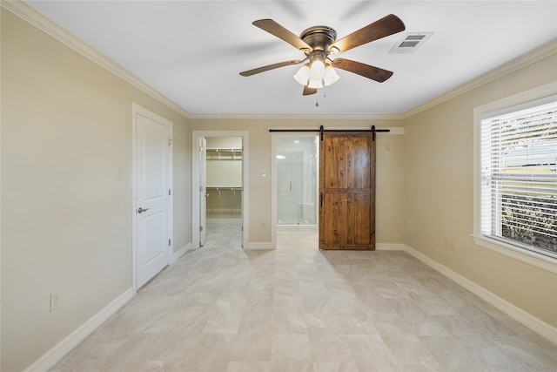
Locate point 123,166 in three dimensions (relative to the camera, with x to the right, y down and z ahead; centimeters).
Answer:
(-163, -20, 241)

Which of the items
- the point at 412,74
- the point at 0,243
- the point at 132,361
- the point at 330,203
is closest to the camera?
the point at 0,243

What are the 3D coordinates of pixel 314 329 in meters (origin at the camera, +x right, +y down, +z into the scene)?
(0.31, 1.25, 1.99)

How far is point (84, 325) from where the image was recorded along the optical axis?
6.29 feet

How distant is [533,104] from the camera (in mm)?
2045

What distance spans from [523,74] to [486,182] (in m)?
1.08

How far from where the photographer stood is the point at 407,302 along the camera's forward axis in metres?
2.41

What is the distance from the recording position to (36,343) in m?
1.54

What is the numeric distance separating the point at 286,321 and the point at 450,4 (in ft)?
8.79

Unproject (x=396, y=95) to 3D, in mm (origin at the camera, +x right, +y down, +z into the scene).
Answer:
(1594, -1224, 3102)

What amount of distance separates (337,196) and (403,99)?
5.97 feet

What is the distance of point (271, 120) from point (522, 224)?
350 centimetres

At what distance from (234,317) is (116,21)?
256cm

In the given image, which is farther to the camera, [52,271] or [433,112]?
[433,112]

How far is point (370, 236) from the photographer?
4.14 metres

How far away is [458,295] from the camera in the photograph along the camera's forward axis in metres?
2.55

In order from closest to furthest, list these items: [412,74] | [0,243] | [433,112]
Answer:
[0,243] → [412,74] → [433,112]

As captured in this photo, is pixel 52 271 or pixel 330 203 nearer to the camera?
pixel 52 271

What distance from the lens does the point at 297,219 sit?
594 cm

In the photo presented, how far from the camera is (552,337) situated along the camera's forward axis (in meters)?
1.86

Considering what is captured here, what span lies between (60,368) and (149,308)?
747mm

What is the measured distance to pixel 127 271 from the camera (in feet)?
8.21
